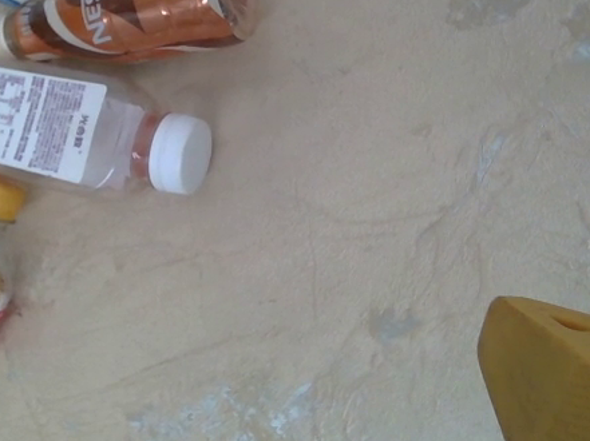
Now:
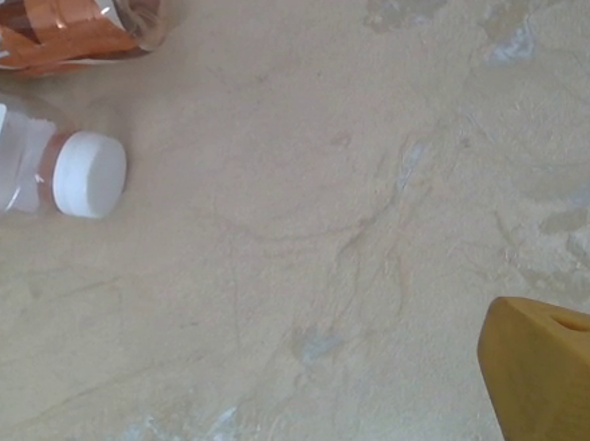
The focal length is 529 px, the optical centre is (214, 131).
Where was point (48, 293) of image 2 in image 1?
[131, 267]
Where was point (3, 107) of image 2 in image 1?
[104, 87]
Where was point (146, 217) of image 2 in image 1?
[228, 198]
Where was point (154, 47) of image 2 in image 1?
[246, 37]
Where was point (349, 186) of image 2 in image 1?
[429, 174]
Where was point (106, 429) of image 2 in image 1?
[183, 398]
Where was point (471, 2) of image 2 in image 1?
[554, 2]
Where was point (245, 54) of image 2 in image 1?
[328, 47]
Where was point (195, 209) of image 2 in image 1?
[277, 192]
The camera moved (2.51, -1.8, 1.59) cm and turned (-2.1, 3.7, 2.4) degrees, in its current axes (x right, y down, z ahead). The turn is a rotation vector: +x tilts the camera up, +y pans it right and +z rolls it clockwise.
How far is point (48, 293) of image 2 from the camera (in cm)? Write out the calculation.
In image 1: (131, 267)
Lens distortion: small
With the camera's turn undone = (131, 267) rotated by (2.1, -3.7, -2.4) degrees = (102, 252)
Disparity in x = 102 - 48 = 54 px
Pixels from centre = 102 - 214 = -112 px
Depth = (focal length * move right - pixels from centre * move ahead) / disparity = (529 * 2.51 - (-112) * 1.59) / 54 = (1327.79 - (-178.08)) / 54 = 1505.87 / 54 = 27.9 cm
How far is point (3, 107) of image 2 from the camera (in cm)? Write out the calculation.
In image 1: (104, 87)
Lens distortion: small
With the camera's turn undone = (104, 87) rotated by (2.1, -3.7, -2.4) degrees = (65, 72)
Disparity in x = 65 - 3 = 62 px
Pixels from centre = 65 - 214 = -149 px
Depth = (focal length * move right - pixels from centre * move ahead) / disparity = (529 * 2.51 - (-149) * 1.59) / 62 = (1327.79 - (-236.91)) / 62 = 1564.7 / 62 = 25.2 cm
